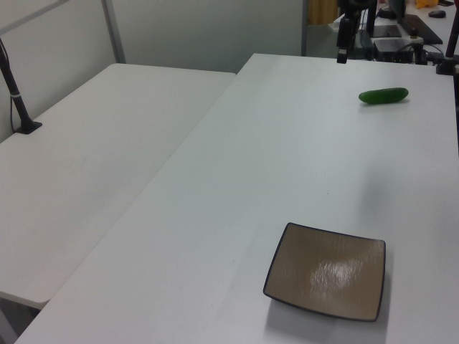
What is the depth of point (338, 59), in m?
1.010
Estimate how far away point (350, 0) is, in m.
0.941
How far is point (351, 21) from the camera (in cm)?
93.7
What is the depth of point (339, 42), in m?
0.968
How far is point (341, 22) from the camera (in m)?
0.944
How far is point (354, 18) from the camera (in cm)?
97.1
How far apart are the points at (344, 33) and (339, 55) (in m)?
0.059
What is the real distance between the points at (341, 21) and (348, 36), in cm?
3.6
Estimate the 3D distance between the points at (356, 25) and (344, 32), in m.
0.050
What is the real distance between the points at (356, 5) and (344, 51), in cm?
10.0
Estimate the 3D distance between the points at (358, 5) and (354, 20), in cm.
3.8
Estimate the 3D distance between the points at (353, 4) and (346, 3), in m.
0.014
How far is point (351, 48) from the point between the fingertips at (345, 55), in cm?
4.3
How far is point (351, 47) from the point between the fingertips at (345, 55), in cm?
4.4
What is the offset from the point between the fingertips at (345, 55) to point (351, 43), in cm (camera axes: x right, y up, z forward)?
2.0, 3.5, 2.1
